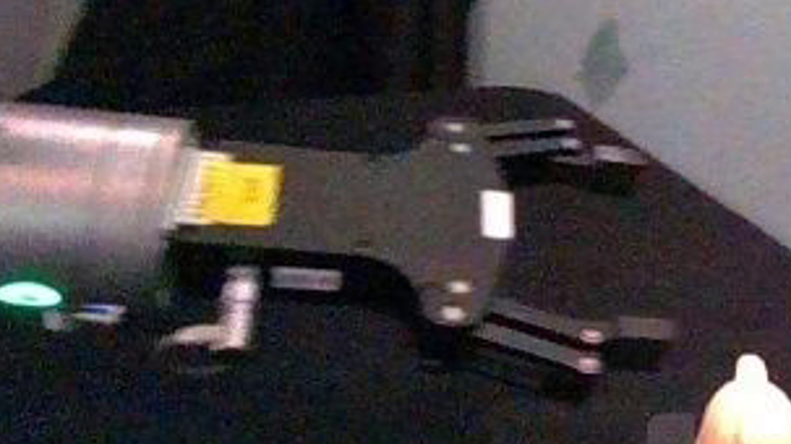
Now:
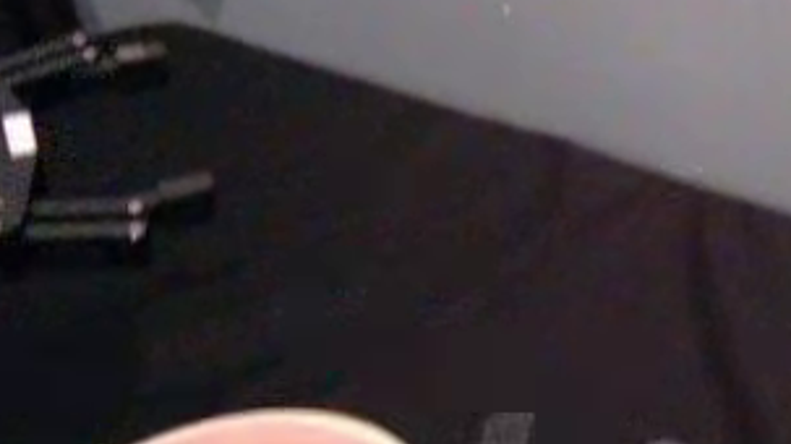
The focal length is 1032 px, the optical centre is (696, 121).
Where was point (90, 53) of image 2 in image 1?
[572, 142]
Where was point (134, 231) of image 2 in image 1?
[586, 363]
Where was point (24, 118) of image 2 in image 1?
[505, 198]
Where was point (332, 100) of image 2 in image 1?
[707, 227]
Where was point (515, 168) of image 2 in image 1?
out of view
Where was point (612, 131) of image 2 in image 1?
out of view
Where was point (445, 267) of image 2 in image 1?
out of view
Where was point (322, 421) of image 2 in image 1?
out of view
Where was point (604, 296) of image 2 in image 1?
out of view
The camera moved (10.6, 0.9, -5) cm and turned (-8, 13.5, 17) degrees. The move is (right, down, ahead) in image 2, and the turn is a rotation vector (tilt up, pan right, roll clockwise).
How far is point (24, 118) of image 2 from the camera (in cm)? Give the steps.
In image 1: (505, 198)
Lens distortion: too large to triangulate
Estimated depth ≈ 36.0 cm
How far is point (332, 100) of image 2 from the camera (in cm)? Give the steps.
In image 1: (707, 227)
Lens distortion: small
Corrected for the turn = (707, 227) rotated by (8, -13.5, -17) degrees = (474, 113)
Disparity in x = 474 − 332 = 142 px
Pixels from centre = 474 − 696 = -222 px
Depth = (focal length × move right − pixels from centre × move ahead) / disparity = (1032 × 10.6 − (-222) × (-5)) / 142 = (10939.2 − 1110) / 142 = 9829.2 / 142 = 69.2 cm
